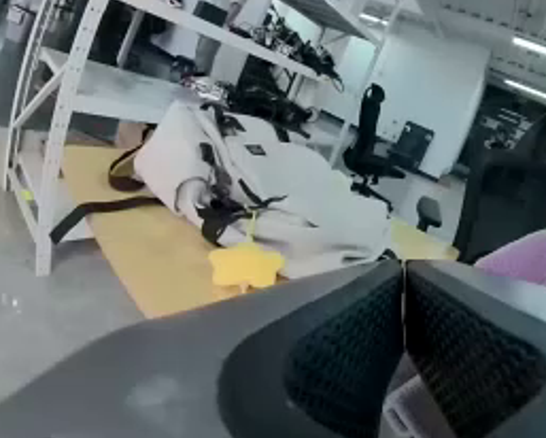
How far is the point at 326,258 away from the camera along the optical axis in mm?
465

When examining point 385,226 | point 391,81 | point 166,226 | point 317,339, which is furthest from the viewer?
point 391,81

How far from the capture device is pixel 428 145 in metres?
4.67

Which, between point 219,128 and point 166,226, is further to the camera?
point 219,128

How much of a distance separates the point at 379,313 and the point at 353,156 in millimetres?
2916

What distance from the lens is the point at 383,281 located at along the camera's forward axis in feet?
0.34

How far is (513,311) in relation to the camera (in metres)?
0.07

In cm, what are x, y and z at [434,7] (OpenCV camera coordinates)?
(217.5, -298.1, 350.3)

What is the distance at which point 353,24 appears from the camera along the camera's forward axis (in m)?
1.78

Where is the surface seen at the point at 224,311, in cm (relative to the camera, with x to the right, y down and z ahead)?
(-1.3, 2.4, 9.3)

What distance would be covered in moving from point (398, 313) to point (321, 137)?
2.29 m

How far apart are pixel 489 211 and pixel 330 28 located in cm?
231.5

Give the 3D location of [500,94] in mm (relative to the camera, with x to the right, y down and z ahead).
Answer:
(3350, -1725, 3747)

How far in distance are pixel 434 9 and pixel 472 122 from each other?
1890 mm

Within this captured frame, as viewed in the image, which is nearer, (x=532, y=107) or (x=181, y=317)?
(x=181, y=317)

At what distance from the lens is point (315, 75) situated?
5.847ft

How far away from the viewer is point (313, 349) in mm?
80

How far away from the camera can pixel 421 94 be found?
14.877 ft

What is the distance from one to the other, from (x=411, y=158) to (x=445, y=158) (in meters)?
0.57

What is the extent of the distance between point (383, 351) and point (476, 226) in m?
0.77

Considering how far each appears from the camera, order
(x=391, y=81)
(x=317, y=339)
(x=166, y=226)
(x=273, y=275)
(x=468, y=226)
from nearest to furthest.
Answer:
1. (x=317, y=339)
2. (x=273, y=275)
3. (x=166, y=226)
4. (x=468, y=226)
5. (x=391, y=81)

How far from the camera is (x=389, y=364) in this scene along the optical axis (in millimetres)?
112

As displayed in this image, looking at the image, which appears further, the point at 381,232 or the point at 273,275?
the point at 381,232
